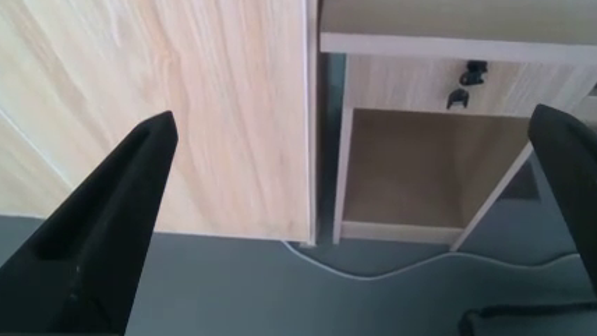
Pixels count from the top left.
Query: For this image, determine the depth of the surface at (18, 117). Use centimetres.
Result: 69.6 cm
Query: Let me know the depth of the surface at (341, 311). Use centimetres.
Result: 104.8 cm
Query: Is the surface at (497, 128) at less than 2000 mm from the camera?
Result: yes
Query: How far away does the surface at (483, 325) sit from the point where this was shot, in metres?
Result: 1.021 m
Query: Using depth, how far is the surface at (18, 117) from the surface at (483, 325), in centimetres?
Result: 96.8 cm
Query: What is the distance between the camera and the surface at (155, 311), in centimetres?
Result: 106.6 cm
